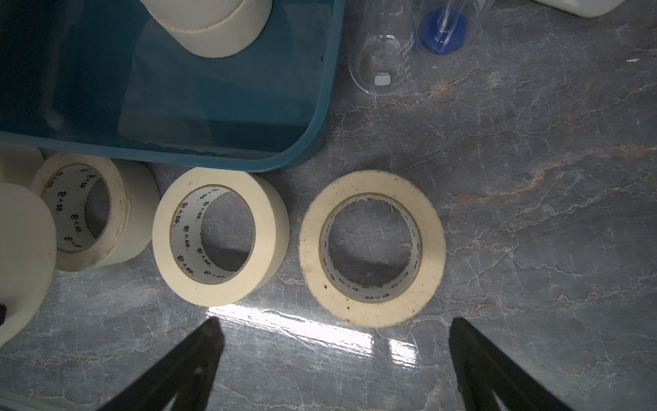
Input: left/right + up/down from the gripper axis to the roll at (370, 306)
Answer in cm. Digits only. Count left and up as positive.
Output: -2.8, -6.1
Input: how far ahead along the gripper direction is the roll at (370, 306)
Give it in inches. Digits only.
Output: 2.5
